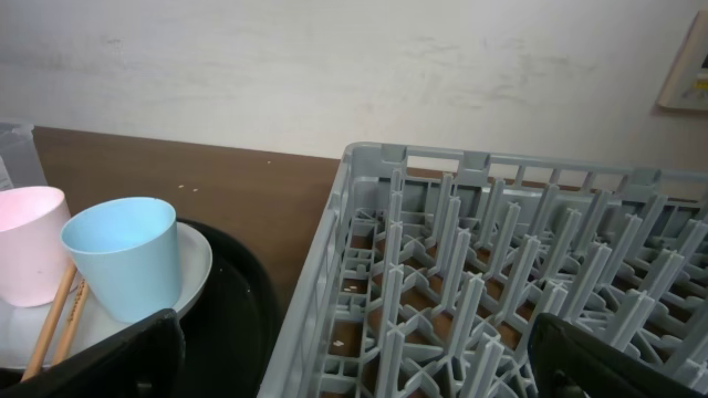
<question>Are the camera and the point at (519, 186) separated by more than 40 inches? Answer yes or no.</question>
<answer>No</answer>
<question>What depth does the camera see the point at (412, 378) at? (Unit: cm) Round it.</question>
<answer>About 24 centimeters</answer>
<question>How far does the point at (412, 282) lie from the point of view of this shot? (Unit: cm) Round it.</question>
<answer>About 34 centimeters</answer>
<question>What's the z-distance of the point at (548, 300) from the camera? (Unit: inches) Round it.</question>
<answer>About 12 inches</answer>
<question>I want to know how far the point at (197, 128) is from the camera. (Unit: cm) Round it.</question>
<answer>About 66 centimeters</answer>
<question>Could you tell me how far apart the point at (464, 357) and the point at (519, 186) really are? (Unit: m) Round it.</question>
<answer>About 0.24 meters</answer>
